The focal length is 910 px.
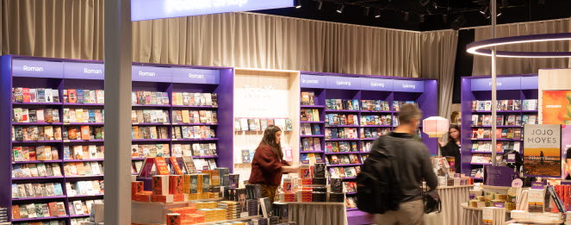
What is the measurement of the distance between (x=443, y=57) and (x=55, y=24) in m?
8.20

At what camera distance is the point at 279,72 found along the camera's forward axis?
1418 centimetres

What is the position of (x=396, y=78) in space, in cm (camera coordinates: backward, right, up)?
(-1637, 188, 59)

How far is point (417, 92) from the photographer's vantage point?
55.7ft

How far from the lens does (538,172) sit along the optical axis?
30.5 ft

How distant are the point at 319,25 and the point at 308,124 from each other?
1.59 meters

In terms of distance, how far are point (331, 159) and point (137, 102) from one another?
184 inches

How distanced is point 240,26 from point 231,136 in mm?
1673

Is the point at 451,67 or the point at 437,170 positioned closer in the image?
the point at 437,170

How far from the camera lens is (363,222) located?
1496 cm

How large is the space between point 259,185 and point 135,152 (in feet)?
7.88

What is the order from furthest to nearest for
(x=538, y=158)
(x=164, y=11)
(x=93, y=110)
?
(x=93, y=110) > (x=538, y=158) > (x=164, y=11)

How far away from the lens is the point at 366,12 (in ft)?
55.1

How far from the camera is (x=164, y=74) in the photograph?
1207cm

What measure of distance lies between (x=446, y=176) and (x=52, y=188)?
4.95m

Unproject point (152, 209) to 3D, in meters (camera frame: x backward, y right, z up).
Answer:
(-7.48, -1.09, -0.81)

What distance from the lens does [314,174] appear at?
1040 cm

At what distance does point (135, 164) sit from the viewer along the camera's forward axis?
11.6 meters

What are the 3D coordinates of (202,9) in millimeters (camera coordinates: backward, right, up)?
(-7143, -647, 806)

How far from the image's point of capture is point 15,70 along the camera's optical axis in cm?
1018

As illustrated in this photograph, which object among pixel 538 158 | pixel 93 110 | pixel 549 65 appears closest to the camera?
pixel 538 158

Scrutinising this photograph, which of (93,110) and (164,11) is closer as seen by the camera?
(164,11)

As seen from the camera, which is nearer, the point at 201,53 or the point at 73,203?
the point at 73,203
